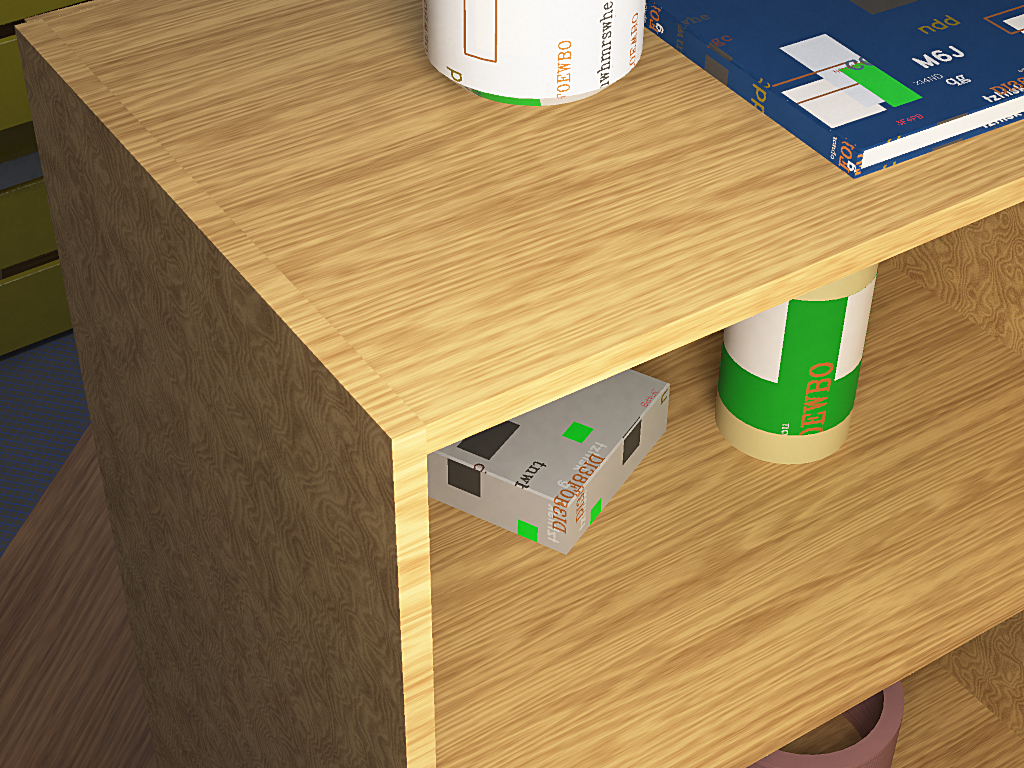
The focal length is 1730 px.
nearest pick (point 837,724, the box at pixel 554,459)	The box at pixel 554,459
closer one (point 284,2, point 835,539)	Point 284,2
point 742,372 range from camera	66 cm
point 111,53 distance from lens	52 cm
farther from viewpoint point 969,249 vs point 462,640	Point 969,249
